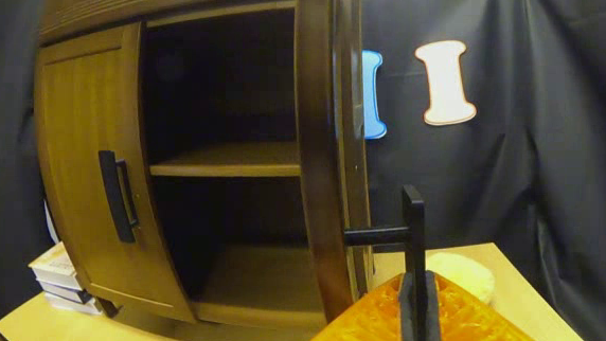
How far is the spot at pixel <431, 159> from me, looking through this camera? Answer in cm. about 115.8 cm
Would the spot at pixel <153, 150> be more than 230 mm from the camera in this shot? yep
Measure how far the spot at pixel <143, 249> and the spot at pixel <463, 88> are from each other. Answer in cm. about 112.7 cm
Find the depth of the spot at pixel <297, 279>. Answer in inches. about 26.2 in
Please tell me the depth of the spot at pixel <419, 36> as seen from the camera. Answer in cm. about 107.7 cm
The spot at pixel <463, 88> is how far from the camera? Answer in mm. about 1088 mm
